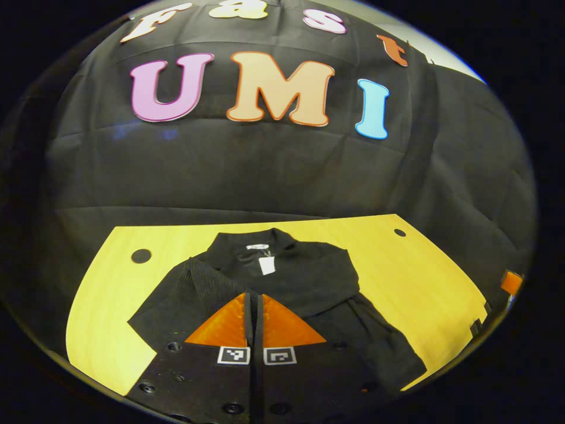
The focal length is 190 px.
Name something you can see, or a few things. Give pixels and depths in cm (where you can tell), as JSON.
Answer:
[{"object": "yellow wooden table", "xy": [409, 276]}, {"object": "white tag", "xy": [266, 265], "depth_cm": 35.3}, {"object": "black buttoned garment", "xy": [305, 276], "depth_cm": 31.9}]

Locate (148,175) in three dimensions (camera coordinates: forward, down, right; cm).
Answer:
(49.7, -14.6, -44.7)

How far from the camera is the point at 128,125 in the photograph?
393mm

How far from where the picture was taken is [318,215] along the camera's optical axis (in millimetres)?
761

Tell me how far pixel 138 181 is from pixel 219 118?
36.8cm

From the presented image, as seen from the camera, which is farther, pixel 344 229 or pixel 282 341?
pixel 344 229

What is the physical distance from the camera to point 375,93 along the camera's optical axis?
54.4cm

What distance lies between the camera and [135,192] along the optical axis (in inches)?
19.69

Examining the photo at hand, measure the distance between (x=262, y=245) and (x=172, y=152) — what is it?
439 millimetres

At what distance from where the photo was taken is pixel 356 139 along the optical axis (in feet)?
2.072

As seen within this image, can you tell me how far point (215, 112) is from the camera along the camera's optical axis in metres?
0.477

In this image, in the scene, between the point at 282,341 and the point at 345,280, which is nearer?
the point at 282,341

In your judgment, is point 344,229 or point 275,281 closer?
point 275,281

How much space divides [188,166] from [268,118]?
317mm

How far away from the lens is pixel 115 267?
0.789 feet

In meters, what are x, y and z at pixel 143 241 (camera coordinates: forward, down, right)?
(0.337, 0.077, -0.316)

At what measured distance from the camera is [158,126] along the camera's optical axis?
44.0cm
